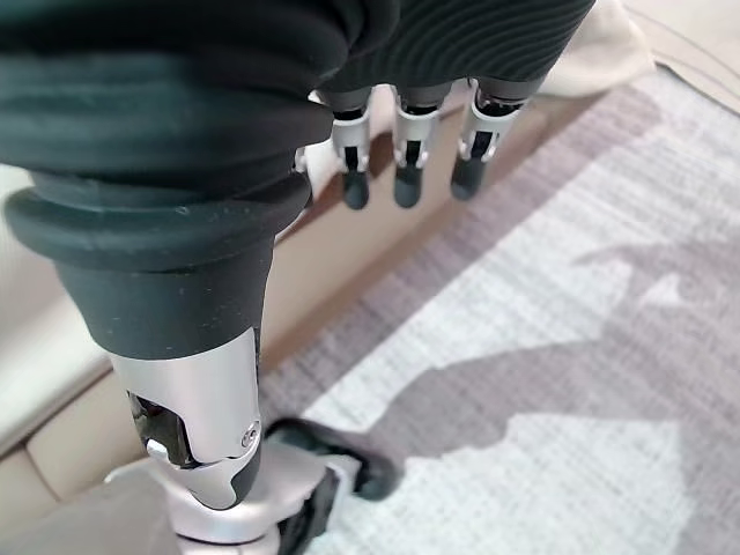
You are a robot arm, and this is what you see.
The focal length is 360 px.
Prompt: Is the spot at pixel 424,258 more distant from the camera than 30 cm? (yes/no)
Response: yes

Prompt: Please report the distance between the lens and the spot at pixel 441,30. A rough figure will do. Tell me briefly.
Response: I'd say 9 cm.

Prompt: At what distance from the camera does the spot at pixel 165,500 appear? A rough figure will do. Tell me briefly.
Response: The spot at pixel 165,500 sits about 16 cm away.

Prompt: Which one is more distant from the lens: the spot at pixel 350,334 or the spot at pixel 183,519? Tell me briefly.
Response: The spot at pixel 350,334 is further away.

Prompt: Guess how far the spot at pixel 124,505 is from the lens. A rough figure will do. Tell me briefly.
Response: 15 cm.

